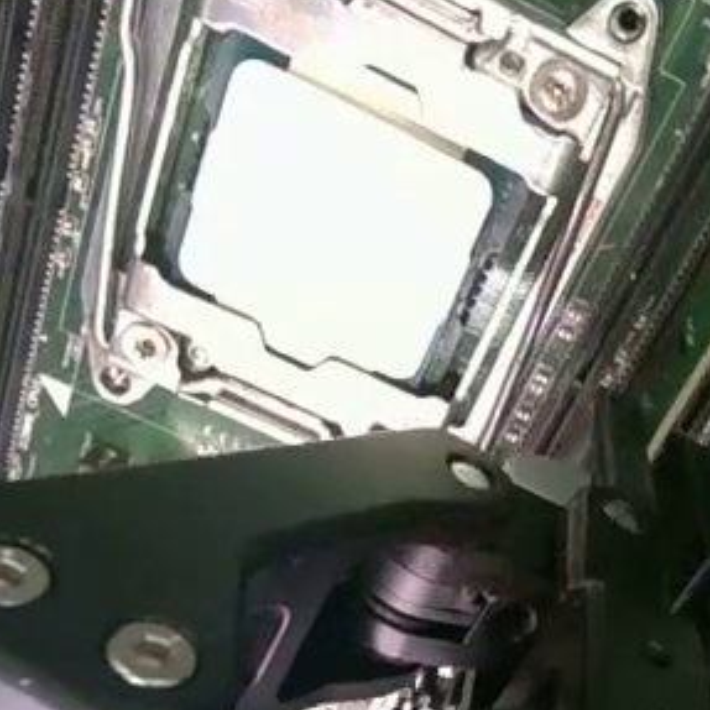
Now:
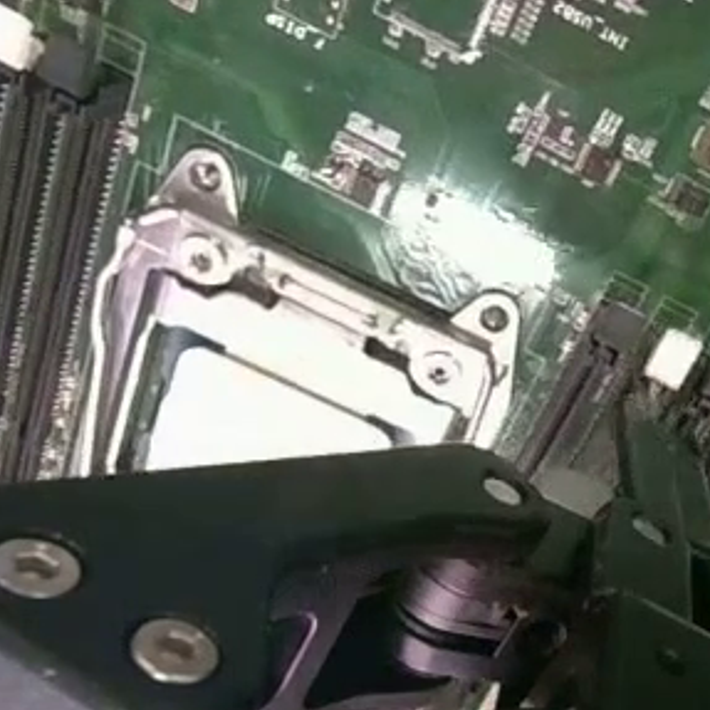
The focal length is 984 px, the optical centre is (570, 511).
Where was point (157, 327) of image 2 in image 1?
[204, 34]
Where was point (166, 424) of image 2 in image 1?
[212, 170]
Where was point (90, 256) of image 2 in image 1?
out of view
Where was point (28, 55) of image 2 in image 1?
out of view
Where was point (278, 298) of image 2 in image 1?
out of view
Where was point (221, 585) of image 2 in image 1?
on the gripper
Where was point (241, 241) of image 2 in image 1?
out of view
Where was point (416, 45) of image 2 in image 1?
out of view
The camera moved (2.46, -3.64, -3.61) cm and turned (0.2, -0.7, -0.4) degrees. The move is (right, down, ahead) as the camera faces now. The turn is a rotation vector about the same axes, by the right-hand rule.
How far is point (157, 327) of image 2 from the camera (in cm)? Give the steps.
Match in image 1: (204, 34)
Lens distortion: small
Without the rotation = (204, 34) rotated by (-0.2, 0.7, 0.4) degrees = (222, 38)
Disparity in y = 38 - 327 = -289 px
Pixels from centre = 38 - 511 = -473 px
Depth = (focal length · move down - pixels from centre · move ahead) / disparity = (984 · (-3.64) - (-473) · (-3.61)) / (-289) = (-3581.76 - 1707.53) / (-289) = -5289.29 / (-289) = 18.3 cm
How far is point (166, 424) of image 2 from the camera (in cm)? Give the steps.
Match in image 1: (212, 170)
Lens distortion: small
Without the rotation = (212, 170) rotated by (-0.2, 0.7, 0.4) degrees = (228, 173)
Disparity in y = 173 - 424 = -251 px
Pixels from centre = 173 - 511 = -338 px
Depth = (focal length · move down - pixels from centre · move ahead) / disparity = (984 · (-3.64) - (-338) · (-3.61)) / (-251) = (-3581.76 - 1220.18) / (-251) = -4801.94 / (-251) = 19.1 cm
